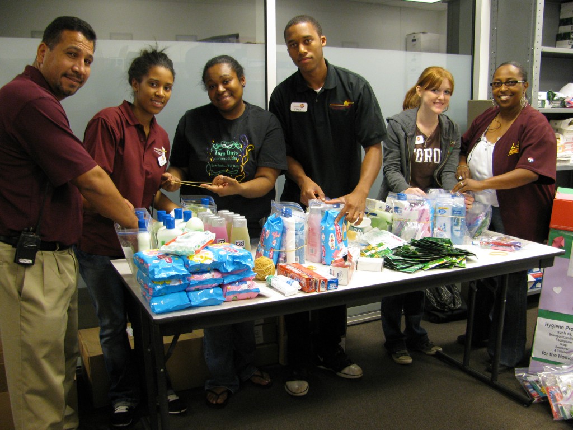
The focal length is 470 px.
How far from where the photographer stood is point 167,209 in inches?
90.4

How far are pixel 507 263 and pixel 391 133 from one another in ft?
3.45

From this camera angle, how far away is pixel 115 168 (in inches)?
80.5

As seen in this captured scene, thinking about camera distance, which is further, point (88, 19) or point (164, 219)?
point (88, 19)

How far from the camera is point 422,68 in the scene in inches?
142

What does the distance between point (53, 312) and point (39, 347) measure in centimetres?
13

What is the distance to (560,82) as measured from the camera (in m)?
4.04

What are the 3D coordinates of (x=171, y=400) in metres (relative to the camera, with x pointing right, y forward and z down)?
(-0.59, 2.40, 0.95)

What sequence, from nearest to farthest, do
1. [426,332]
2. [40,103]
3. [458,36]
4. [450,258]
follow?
1. [40,103]
2. [450,258]
3. [426,332]
4. [458,36]

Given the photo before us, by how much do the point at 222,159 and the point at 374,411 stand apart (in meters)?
1.49

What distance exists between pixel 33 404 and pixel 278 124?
5.45 ft

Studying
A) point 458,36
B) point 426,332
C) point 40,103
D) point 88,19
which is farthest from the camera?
point 458,36

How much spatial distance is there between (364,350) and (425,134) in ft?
4.67

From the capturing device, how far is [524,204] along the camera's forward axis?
2707mm

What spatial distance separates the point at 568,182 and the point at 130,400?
12.7 feet

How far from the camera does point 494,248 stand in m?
2.34

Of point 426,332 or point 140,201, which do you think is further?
point 426,332

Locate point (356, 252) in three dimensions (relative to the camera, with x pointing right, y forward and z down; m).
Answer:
(0.30, 2.06, 0.16)

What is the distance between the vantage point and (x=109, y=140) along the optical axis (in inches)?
78.3

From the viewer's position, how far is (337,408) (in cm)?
243

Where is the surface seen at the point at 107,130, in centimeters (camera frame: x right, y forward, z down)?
(-75, 198, -36)

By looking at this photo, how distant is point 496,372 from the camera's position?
102 inches

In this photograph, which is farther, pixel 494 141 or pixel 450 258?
pixel 494 141
